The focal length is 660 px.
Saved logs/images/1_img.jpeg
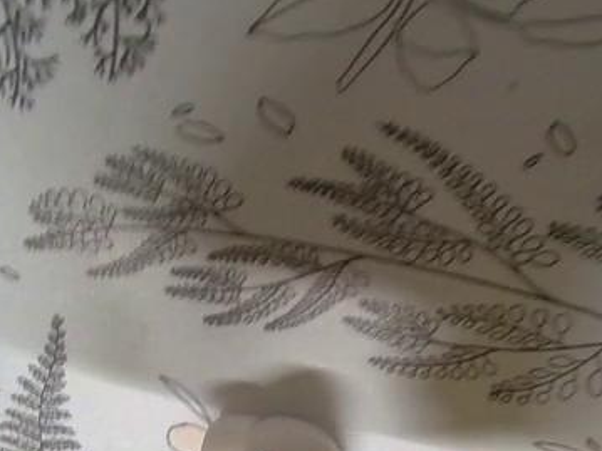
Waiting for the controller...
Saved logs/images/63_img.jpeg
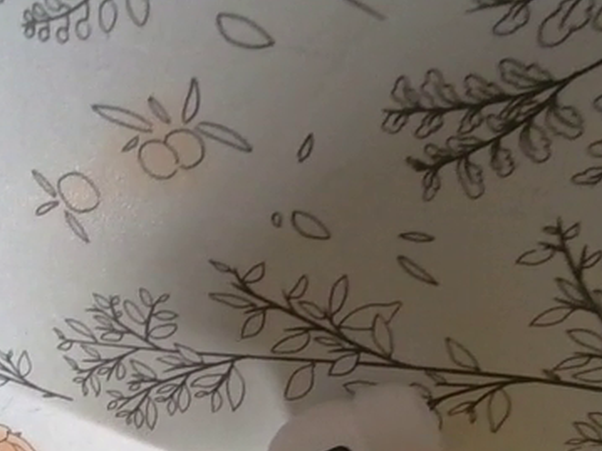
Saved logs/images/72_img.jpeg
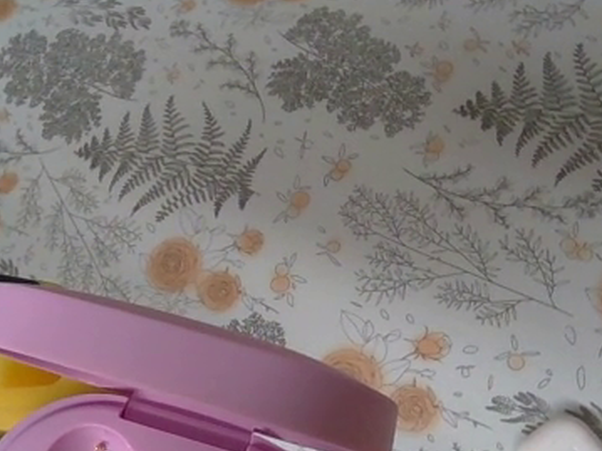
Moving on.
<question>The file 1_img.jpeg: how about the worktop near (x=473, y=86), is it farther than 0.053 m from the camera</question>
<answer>yep</answer>
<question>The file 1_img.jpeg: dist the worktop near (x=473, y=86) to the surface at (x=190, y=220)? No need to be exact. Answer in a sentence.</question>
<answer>That's roughly 0.04 m.</answer>
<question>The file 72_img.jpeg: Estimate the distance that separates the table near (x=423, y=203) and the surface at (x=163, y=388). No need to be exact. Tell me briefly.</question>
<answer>Straight line: 0.37 m.</answer>
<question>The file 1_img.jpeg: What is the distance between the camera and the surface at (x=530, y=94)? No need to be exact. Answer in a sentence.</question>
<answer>The depth is 0.08 m.</answer>
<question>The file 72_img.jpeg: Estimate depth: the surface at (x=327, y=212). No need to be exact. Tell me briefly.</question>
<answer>0.44 m.</answer>
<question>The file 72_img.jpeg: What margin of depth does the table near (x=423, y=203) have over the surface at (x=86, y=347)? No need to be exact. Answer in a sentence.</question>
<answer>The gap is 0.36 m.</answer>
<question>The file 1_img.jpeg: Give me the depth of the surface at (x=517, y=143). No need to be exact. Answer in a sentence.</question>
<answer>I'd estimate 0.08 m.</answer>
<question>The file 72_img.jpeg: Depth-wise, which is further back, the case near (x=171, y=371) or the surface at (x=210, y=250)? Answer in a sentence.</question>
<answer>It would be the surface at (x=210, y=250).</answer>
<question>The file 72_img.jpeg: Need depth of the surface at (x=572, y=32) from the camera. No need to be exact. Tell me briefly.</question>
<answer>0.45 m from the camera.</answer>
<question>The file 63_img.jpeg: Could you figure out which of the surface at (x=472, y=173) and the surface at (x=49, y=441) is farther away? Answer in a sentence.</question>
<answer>The surface at (x=49, y=441) is further away.</answer>
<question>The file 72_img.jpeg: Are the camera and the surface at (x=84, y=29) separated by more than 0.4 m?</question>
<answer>yep</answer>
